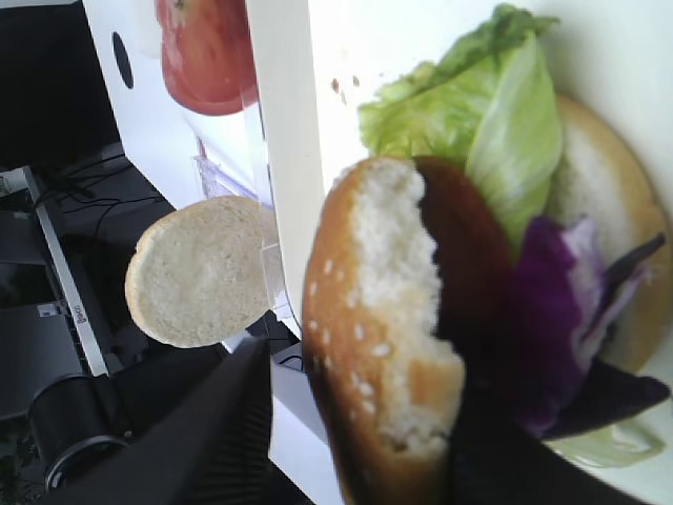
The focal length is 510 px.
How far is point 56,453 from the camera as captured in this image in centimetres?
37.6

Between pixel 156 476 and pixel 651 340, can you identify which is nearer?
pixel 156 476

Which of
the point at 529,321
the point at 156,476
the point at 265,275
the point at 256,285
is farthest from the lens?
the point at 256,285

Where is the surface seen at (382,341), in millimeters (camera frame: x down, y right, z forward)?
(16, 6, 77)

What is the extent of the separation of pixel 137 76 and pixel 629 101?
501mm

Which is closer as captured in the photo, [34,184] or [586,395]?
[586,395]

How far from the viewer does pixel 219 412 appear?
0.085 m

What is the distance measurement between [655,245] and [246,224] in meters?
0.213

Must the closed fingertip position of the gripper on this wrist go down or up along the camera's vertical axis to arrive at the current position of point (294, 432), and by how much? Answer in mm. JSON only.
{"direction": "down", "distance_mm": 128}

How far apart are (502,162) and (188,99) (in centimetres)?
15.8

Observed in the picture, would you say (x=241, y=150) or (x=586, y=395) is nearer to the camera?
(x=586, y=395)

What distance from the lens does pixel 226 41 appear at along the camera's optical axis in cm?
21.8

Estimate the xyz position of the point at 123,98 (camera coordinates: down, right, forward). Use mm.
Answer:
(-163, -254, 609)

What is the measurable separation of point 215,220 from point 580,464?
200 millimetres

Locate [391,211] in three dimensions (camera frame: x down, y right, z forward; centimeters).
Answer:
(-0.4, 0.8, 8.2)

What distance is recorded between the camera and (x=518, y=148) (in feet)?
0.368

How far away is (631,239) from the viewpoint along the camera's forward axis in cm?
11.0

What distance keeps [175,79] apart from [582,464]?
8.16 inches

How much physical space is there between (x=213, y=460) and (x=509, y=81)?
0.300ft

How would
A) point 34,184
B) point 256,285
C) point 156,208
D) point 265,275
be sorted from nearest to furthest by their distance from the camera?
1. point 265,275
2. point 256,285
3. point 34,184
4. point 156,208

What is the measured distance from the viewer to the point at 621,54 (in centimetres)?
11.2

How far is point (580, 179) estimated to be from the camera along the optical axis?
11.3 cm

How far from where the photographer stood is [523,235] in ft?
0.382

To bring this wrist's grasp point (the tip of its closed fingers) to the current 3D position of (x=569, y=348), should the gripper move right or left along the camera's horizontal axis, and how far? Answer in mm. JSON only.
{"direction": "right", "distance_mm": 46}

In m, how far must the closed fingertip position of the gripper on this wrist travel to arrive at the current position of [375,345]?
0.045

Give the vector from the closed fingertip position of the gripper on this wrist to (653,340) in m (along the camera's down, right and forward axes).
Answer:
(-0.008, 0.075, 0.004)

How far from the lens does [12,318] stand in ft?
3.508
